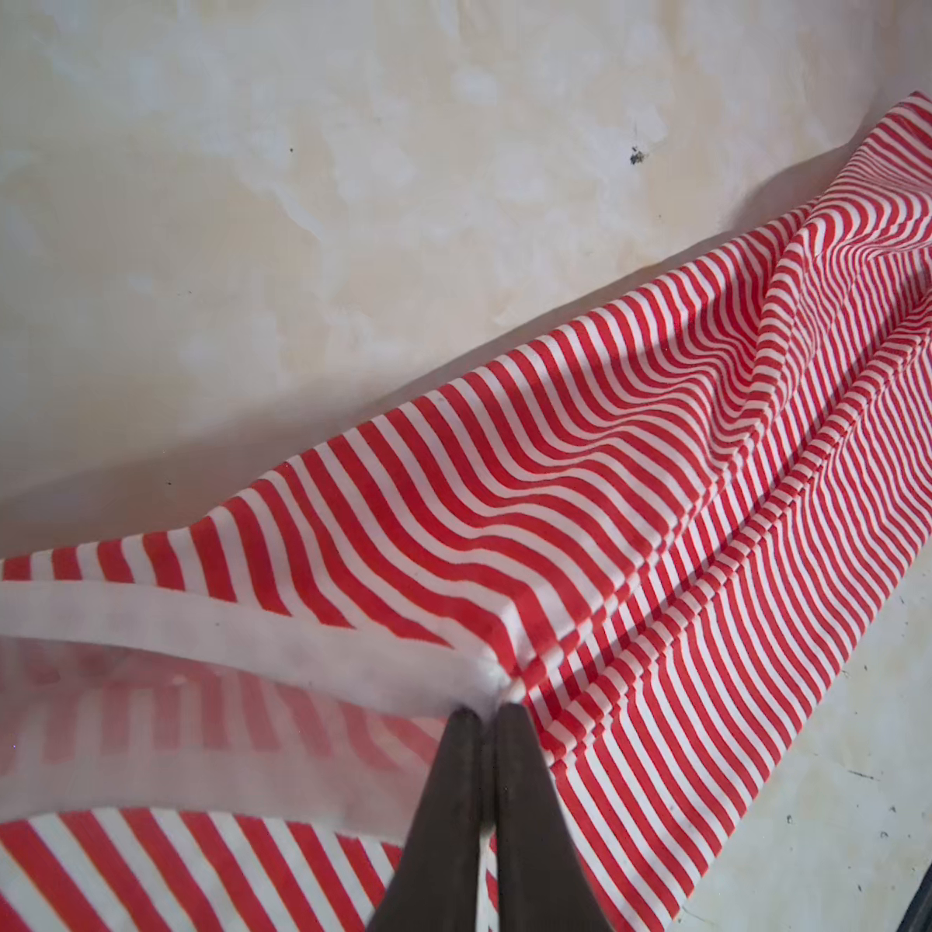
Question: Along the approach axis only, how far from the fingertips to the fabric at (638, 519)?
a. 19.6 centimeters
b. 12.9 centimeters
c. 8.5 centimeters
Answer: c

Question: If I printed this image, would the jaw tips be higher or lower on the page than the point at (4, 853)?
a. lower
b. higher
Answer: b

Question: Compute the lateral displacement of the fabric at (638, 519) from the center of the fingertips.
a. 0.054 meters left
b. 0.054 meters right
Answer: b

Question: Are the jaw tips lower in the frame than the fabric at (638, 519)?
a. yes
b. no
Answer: a

